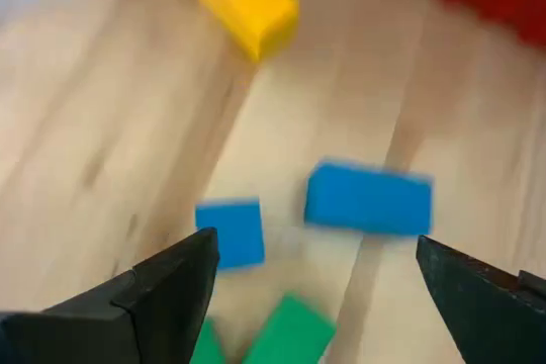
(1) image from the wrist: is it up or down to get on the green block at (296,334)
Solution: In the picture, down.
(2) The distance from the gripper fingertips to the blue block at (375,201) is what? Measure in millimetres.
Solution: My estimate: 70 mm.
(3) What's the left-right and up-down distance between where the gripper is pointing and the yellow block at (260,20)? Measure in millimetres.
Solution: The move is 24 mm to the left and 79 mm up.
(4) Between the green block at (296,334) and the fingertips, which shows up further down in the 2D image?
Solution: The green block at (296,334) is further down in the 2D image.
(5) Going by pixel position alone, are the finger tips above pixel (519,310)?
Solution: Yes.
